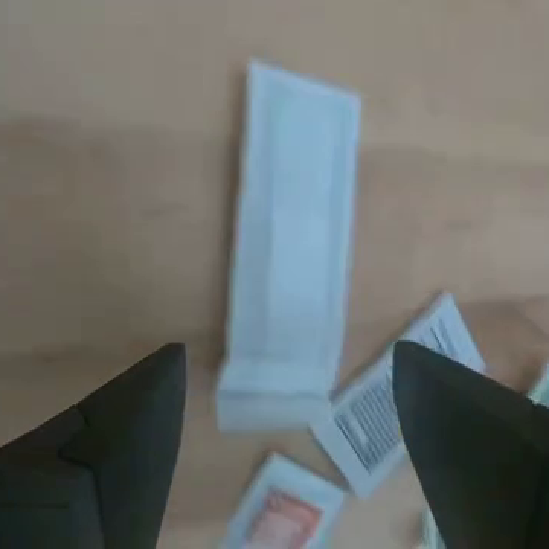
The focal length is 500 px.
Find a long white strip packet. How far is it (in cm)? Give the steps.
Location: (290, 260)
Edges: (274, 428), (307, 78)
Span in the image = √((307 − 274)² + (428 − 78)²) = 352 px
True span ≈ 8.8 cm
Depth = focal length × true span ÷ span in the image = 500 × 8.8 ÷ 352 = 12.5 cm
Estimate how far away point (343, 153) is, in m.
0.127
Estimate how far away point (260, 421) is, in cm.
12.5
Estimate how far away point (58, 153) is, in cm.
9.6
